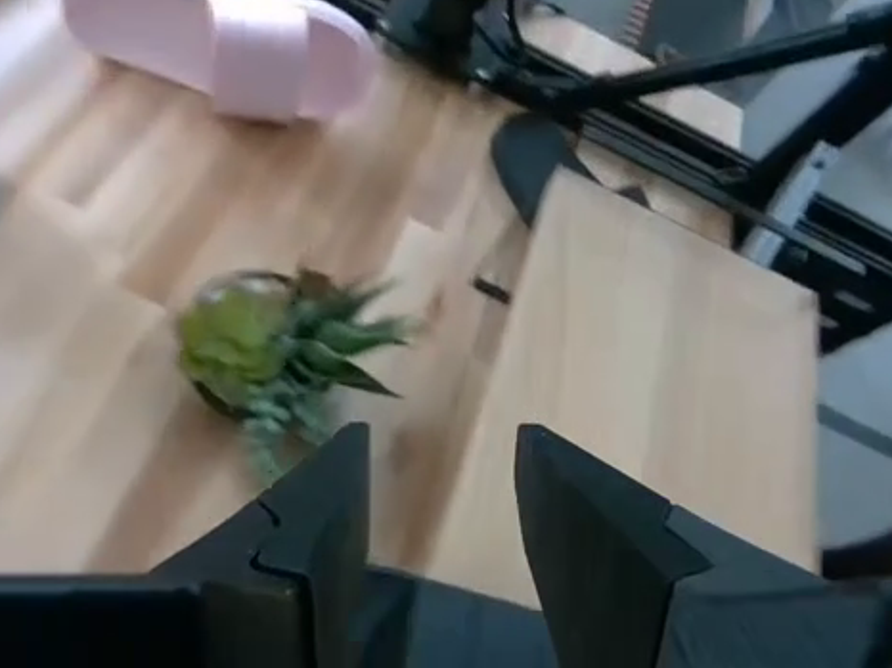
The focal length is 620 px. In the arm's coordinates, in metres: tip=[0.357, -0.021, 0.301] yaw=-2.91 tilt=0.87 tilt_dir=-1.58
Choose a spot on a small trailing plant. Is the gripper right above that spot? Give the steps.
Small trailing plant: at (268, 351)
Where the gripper would land: (277, 613)
Offset right in the image ≈ -0.026 m
Offset up in the image ≈ 0.140 m
Image right, in the arm's axes = (cos(yaw), sin(yaw)) = (cos(-2.91), sin(-2.91)) = (-0.973, -0.230)
Image up, in the arm's axes = (-sin(yaw), cos(yaw)) = (0.230, -0.973)
Move = offset right · image right + offset up · image up = -0.026 · (-0.973, -0.230) + 0.140 · (0.230, -0.973) = (0.057, -0.130) m
Goal = tip + move = (0.357, -0.021) + (0.057, -0.130) = (0.414, -0.151) m
Distance to move = √(0.057² + (-0.130)²) = 0.142 m
Lined up (within 0.02 m)? 0.142 ≥ 0.02, so no
